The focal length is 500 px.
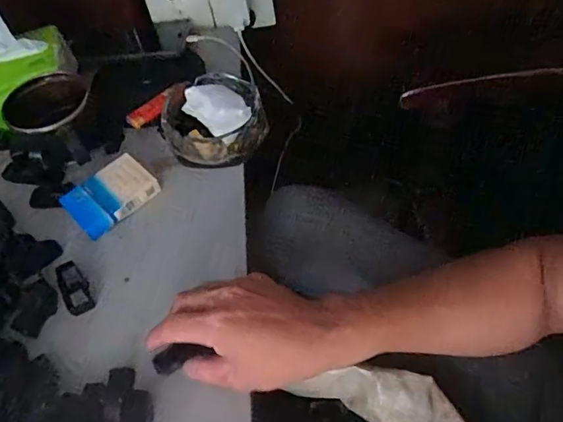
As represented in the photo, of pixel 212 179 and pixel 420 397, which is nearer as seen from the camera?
pixel 420 397

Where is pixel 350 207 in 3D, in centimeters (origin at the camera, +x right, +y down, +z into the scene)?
(7.8, -0.4, 57.4)

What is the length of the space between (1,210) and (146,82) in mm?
235

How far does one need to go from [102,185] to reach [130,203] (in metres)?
0.037

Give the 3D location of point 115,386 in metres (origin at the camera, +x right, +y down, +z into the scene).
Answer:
(-0.135, 0.144, 0.412)

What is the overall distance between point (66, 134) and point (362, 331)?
37.1cm

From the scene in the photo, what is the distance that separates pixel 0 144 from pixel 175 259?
0.284 m

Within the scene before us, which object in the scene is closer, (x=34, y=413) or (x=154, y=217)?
(x=34, y=413)

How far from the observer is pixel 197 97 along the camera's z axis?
0.553 metres

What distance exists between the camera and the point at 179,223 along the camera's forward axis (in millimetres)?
532

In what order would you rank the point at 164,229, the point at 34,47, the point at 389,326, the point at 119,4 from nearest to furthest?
the point at 389,326 < the point at 164,229 < the point at 34,47 < the point at 119,4

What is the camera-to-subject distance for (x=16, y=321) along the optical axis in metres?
0.452

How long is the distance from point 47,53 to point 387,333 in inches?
19.50

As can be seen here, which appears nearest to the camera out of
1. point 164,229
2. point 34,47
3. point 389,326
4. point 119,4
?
point 389,326

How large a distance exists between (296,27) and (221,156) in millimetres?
294

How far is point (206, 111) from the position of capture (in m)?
0.552

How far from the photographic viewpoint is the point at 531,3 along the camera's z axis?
70.1 centimetres

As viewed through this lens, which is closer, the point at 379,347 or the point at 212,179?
the point at 379,347

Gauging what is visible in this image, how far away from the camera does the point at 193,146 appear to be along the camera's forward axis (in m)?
0.541

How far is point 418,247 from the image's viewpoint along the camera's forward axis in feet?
1.813

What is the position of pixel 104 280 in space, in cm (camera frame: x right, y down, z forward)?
(-17.3, 6.8, 49.2)

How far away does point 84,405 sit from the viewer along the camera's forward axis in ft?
1.334

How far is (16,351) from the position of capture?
0.435m
